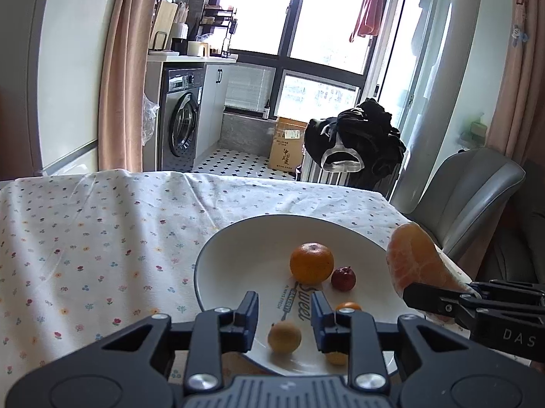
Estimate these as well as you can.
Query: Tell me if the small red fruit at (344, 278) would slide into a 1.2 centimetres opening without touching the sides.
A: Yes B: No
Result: B
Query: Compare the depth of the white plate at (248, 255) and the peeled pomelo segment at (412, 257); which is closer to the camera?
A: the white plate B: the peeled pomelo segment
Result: B
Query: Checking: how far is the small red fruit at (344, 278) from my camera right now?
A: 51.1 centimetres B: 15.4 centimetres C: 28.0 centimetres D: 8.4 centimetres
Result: C
